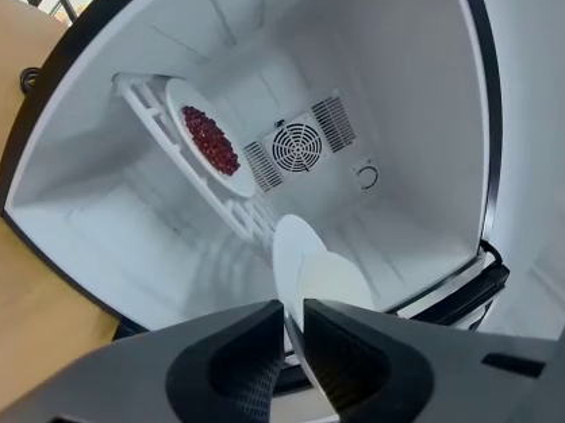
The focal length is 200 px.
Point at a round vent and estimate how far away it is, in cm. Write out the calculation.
Position in the image: (296, 147)
Edges: (272, 147), (321, 147)
Apparent size = 321 − 272 = 49 px
Real size ≈ 7.8 cm
Depth = focal length × real size / apparent size = 200 × 7.8 / 49 = 31.8 cm
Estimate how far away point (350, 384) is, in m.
0.066
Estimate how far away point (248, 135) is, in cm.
30.3
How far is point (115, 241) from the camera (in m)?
0.218
